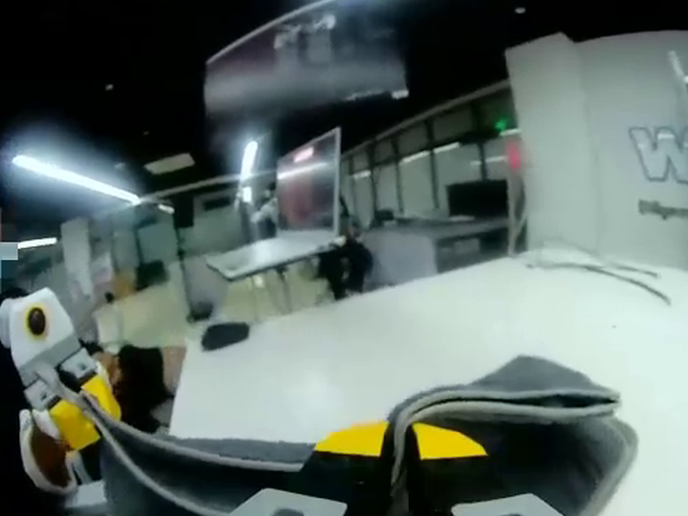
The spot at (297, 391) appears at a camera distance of 32.0 centimeters.
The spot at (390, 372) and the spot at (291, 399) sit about 12.4 centimeters from each other.
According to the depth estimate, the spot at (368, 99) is 56.3 centimeters from the camera.
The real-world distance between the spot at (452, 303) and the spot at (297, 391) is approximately 34.1 centimeters.
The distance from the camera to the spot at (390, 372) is 33.1 centimeters.
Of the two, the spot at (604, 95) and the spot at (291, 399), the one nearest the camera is the spot at (291, 399).
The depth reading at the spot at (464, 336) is 38.7 centimeters.
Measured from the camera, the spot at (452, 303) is 52.4 centimeters away.
